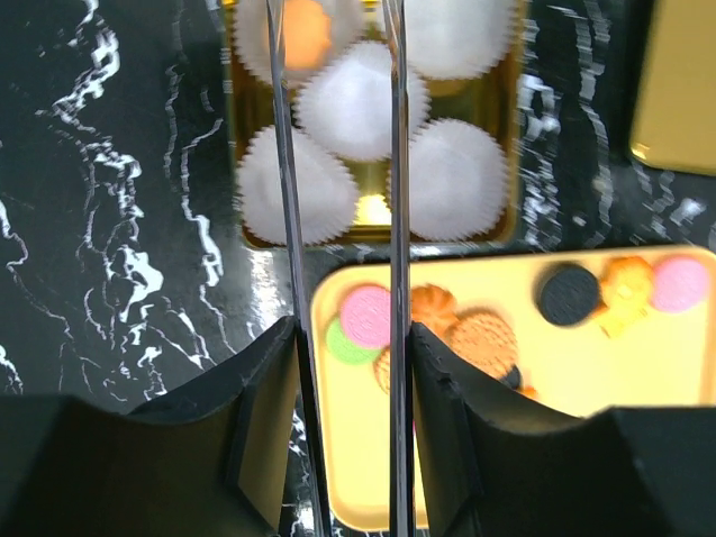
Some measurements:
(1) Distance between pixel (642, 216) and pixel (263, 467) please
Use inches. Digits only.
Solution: 13.0
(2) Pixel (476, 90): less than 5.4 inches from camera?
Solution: No.
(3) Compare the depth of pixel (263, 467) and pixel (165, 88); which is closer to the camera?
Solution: pixel (263, 467)
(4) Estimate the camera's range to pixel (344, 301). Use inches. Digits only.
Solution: 12.4
